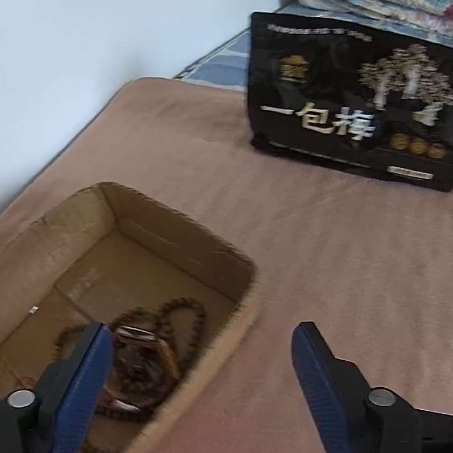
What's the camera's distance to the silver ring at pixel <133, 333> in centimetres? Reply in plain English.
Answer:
Relative to the camera, the silver ring at pixel <133, 333> sits at a depth of 22.0 cm.
